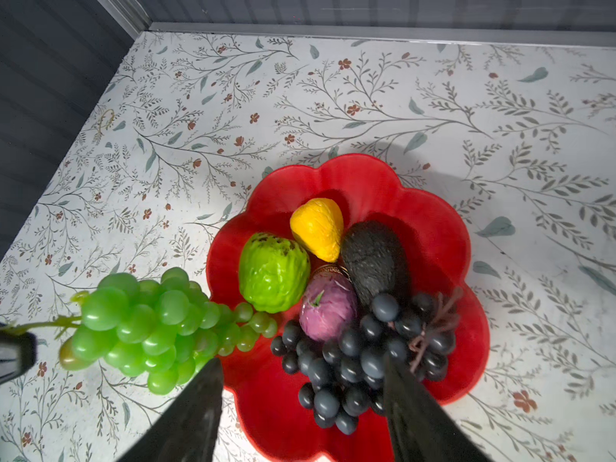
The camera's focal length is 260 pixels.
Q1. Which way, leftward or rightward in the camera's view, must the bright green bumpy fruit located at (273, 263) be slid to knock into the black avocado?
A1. Rightward

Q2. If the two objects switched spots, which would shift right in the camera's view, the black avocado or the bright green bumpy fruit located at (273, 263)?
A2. The bright green bumpy fruit

